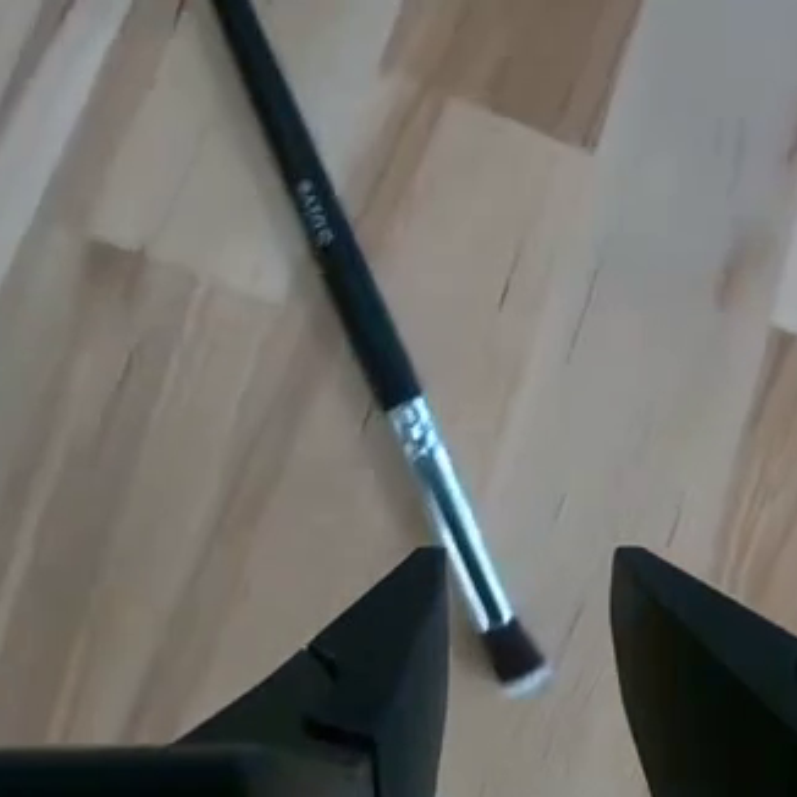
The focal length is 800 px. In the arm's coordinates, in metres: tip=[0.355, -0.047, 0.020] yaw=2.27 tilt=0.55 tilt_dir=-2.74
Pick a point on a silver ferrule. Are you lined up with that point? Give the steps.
Silver ferrule: at (411, 419)
Spot straight below the gripper: (498, 574)
Error right in the image ≈ -0.015 m
Error up in the image ≈ 0.027 m
Image right, in the arm's axes = (cos(yaw), sin(yaw)) = (cos(2.27), sin(2.27)) = (-0.644, 0.765)
Image up, in the arm's axes = (-sin(yaw), cos(yaw)) = (-0.765, -0.644)
Move = error right × image right + error up × image up = -0.015 × (-0.644, 0.765) + 0.027 × (-0.765, -0.644) = (-0.011, -0.029) m
New position = tip + move = (0.355, -0.047) + (-0.011, -0.029) = (0.344, -0.076) m
Distance to move = √((-0.011)² + (-0.029)²) = 0.031 m
Lined up (within 0.02 m)? 0.031 ≥ 0.02, so no
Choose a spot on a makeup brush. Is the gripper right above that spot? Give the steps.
Makeup brush: at (519, 668)
Spot straight below the gripper: (498, 574)
Error right in the image ≈ 0.004 m
Error up in the image ≈ -0.015 m
Image right, in the arm's axes = (cos(yaw), sin(yaw)) = (cos(2.27), sin(2.27)) = (-0.644, 0.765)
Image up, in the arm's axes = (-sin(yaw), cos(yaw)) = (-0.765, -0.644)
Move = error right × image right + error up × image up = 0.004 × (-0.644, 0.765) + (-0.015) × (-0.765, -0.644) = (0.009, 0.013) m
New position = tip + move = (0.355, -0.047) + (0.009, 0.013) = (0.364, -0.034) m
Distance to move = √(0.009² + 0.013²) = 0.016 m
Lined up (within 0.02 m)? 0.016 < 0.02, so yes
